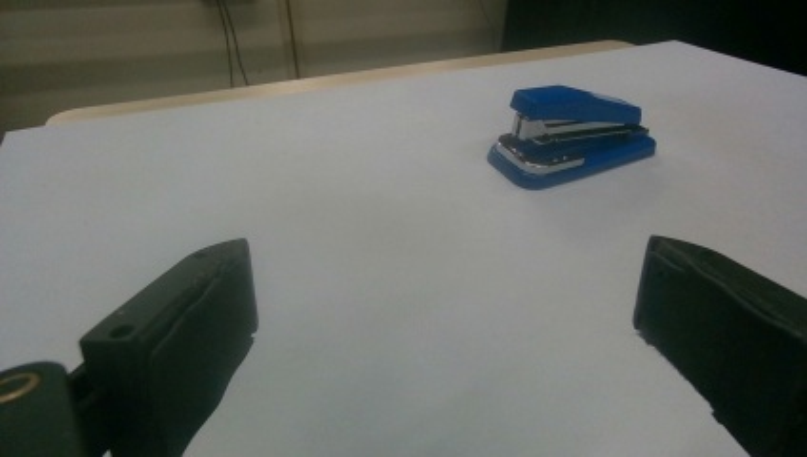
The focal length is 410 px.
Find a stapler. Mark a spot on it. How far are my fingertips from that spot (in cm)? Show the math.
Where the fingertips would meet: at (439, 256), depth ≈ 11.4 cm
Stapler: at (579, 136), depth ≈ 29.8 cm
Forward = object depth - fingertip depth = 29.8 - 11.4 = 18.4 cm
Right of the fingertips ≈ 11.8 cm
Down from the fingertips ≈ -7.5 cm
Total distance = √(forward² + right² + down²) = √(18.4² + 11.8² + (-7.5)²) = 23.1 cm
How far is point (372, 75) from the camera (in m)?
0.530
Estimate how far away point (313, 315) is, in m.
0.198
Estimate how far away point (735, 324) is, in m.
0.067
